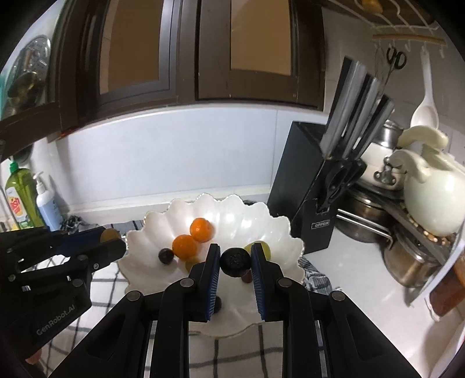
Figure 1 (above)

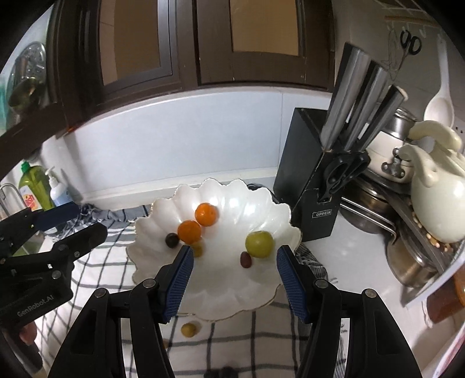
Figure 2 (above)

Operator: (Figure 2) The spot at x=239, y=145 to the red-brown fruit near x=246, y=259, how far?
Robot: 24.7 cm
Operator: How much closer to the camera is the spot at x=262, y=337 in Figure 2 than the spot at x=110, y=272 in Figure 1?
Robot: 6.2 cm
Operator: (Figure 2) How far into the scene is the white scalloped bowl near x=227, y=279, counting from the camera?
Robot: 27.2 cm
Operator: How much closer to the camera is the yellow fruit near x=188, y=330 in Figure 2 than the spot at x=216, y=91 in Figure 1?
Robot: 16.9 cm
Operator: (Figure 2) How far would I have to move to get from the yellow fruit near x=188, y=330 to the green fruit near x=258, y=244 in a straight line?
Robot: 17.4 cm
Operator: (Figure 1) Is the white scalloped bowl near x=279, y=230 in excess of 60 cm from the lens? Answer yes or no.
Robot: no
